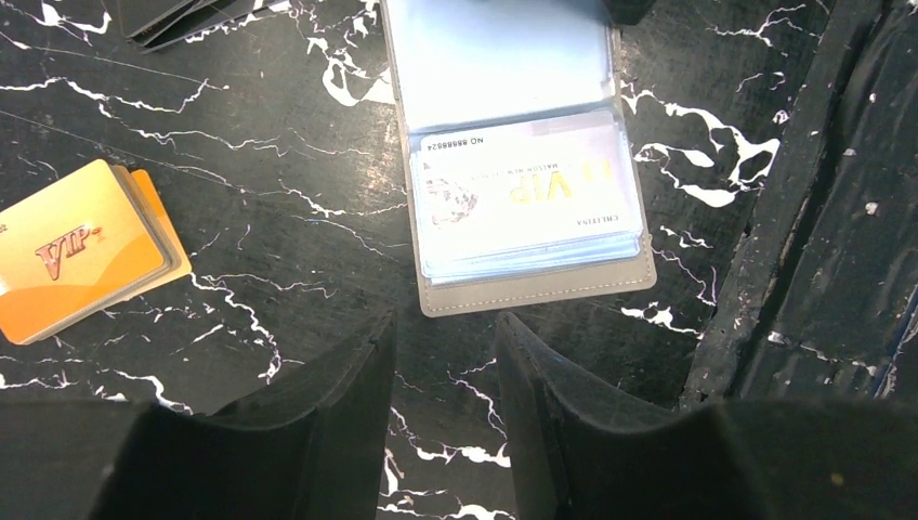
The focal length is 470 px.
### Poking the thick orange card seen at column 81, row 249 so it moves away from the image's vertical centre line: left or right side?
right

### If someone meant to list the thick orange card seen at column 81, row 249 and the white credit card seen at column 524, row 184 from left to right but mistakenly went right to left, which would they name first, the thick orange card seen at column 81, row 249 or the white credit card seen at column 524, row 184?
the white credit card

